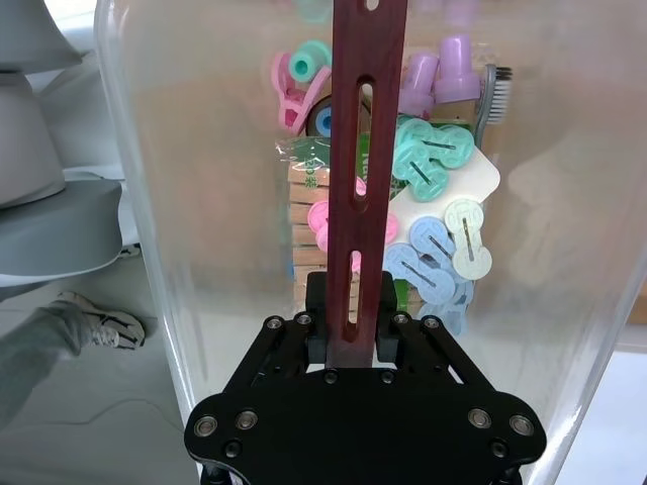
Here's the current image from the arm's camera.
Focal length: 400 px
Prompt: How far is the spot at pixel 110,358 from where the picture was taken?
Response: 119.9 cm.

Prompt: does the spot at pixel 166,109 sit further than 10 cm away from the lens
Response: Yes.

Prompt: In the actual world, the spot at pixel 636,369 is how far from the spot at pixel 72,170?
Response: 68.5 cm.

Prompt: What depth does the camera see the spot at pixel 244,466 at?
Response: 9.9 cm.

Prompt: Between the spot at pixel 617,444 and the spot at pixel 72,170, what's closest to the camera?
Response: The spot at pixel 617,444.

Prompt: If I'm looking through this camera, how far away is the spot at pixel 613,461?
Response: 39.5 cm.

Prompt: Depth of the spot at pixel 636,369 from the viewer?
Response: 34.9 cm.

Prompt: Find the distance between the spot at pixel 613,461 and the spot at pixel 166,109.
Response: 51.0 cm.

